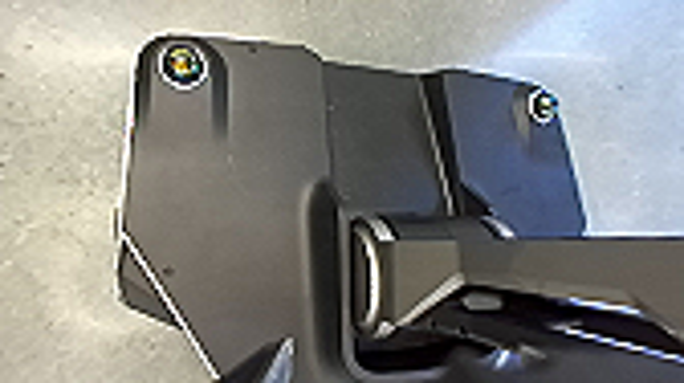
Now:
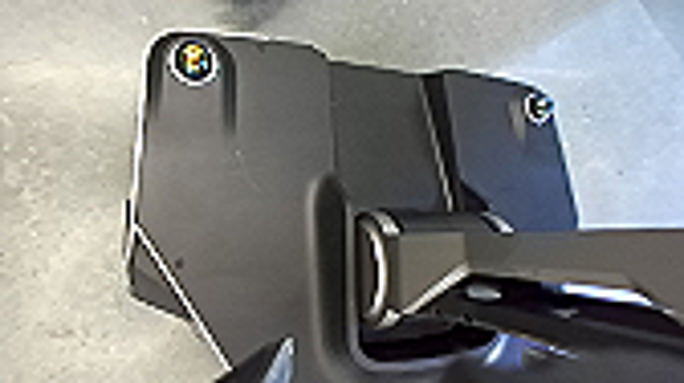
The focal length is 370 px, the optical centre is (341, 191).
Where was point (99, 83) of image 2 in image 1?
[97, 88]
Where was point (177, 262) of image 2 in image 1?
[165, 271]
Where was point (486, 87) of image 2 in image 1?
[489, 87]
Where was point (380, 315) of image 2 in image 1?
[375, 325]
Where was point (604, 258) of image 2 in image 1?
[604, 272]
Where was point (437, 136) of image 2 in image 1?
[437, 138]
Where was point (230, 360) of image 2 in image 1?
[217, 368]
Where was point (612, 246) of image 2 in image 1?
[613, 259]
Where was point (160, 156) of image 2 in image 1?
[149, 163]
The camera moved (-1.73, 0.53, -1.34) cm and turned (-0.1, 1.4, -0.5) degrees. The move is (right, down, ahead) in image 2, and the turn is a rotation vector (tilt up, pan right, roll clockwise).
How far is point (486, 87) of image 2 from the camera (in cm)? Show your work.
Same point in image 1: (489, 87)
Lens distortion: small
Corrected for the turn = (489, 87) rotated by (0.1, -1.4, 0.5) degrees = (480, 89)
Shift in x = 480 - 486 = -6 px, too small to triangulate
Depth by eye ≈ 61.6 cm
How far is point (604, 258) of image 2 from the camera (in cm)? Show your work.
Same point in image 1: (604, 272)
Lens distortion: small
Corrected for the turn = (604, 272) rotated by (0.1, -1.4, 0.5) degrees = (590, 272)
Shift in x = 590 - 604 = -14 px
Pixels from centre = 590 - 341 = 249 px
Depth = (focal length * move right - pixels from centre * move ahead) / shift = (370 * (-1.73) - 249 * (-1.34)) / (-14) = (-640.1 - (-333.66)) / (-14) = -306.44 / (-14) = 21.9 cm
